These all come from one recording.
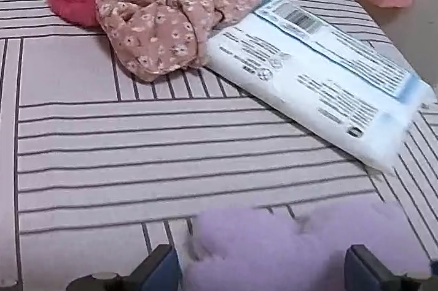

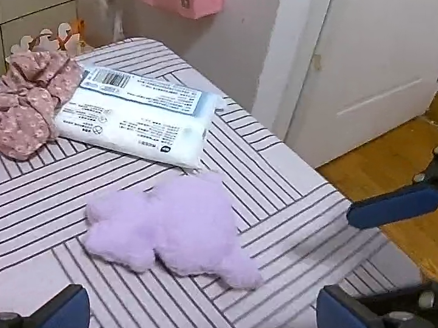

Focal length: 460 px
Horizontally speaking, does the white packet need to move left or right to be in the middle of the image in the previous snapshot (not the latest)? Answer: left
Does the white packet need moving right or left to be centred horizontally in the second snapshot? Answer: right
